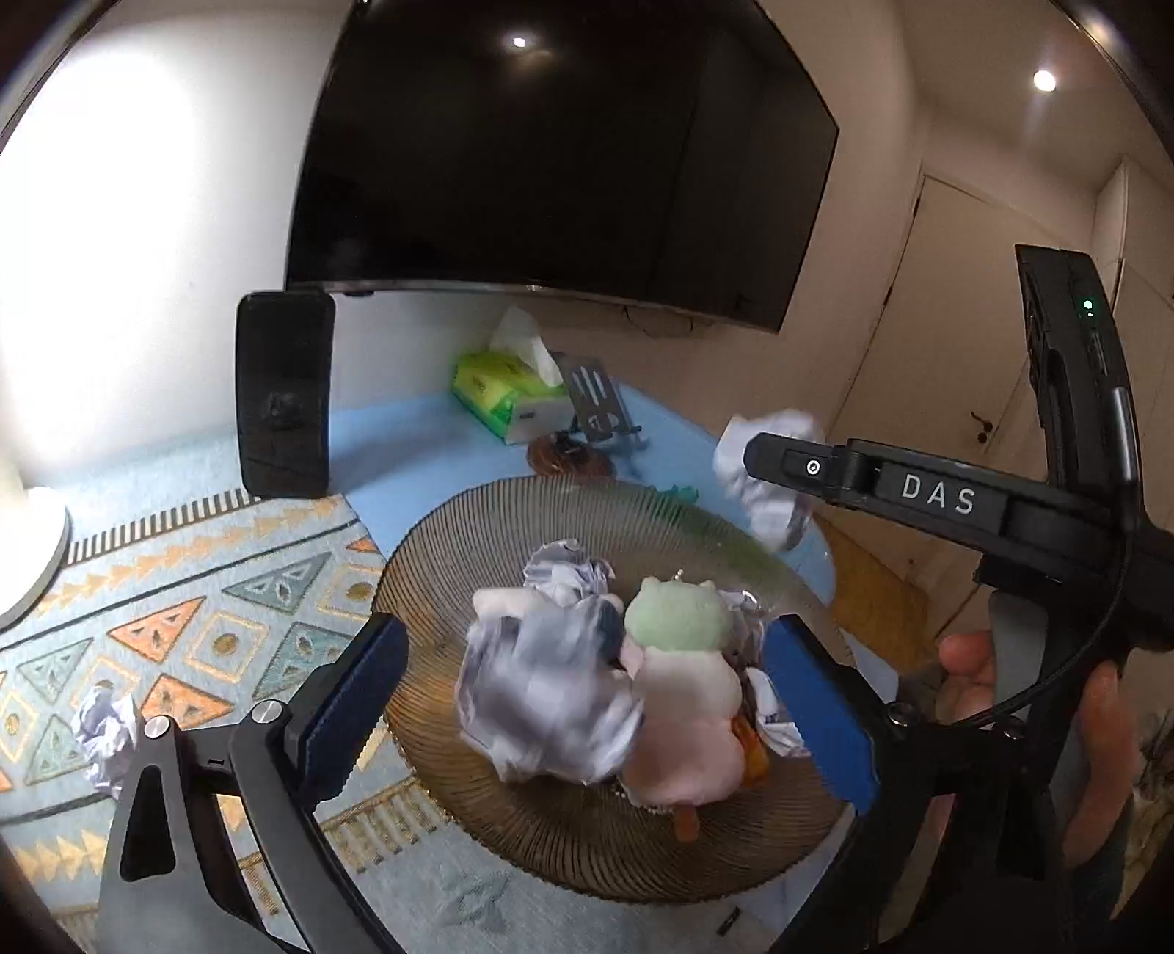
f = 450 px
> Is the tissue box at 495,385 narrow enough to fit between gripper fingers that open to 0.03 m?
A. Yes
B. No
B. No
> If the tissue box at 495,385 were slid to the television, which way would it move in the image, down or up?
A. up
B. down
A. up
